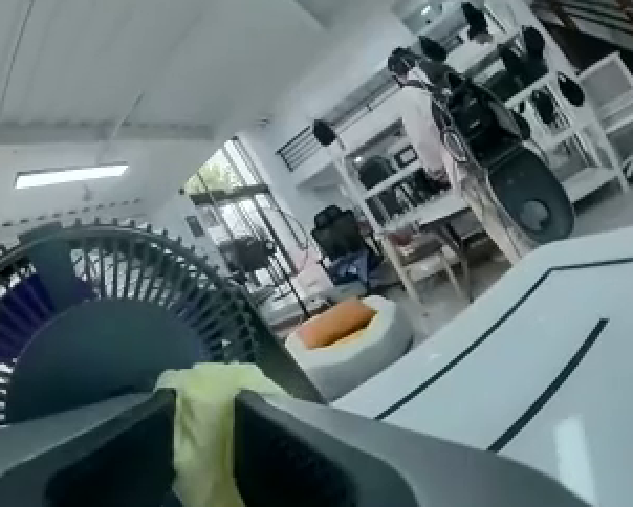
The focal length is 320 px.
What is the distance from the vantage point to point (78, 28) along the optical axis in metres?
1.414

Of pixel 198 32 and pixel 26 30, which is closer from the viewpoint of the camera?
pixel 26 30

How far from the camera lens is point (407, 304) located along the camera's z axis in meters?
2.883

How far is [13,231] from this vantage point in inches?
109.28

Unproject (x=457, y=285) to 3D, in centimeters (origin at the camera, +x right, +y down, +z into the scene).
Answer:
(103.6, 23.5, 238.0)

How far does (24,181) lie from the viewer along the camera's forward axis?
184.9 centimetres

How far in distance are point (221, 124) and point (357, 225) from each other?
2197mm

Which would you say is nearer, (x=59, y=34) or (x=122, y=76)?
(x=59, y=34)

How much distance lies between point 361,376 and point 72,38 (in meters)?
2.916

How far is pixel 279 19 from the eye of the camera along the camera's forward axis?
8.959 ft

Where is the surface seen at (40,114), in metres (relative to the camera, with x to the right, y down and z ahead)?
(-2.188, -1.191, 1.787)

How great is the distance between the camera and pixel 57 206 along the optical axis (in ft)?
10.480

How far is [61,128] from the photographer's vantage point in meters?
2.059

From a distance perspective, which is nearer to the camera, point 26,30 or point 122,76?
point 26,30

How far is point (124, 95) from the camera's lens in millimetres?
2333

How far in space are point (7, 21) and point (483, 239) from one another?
3.513 meters

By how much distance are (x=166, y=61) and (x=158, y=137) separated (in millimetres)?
1022

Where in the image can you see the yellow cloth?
(204,438)
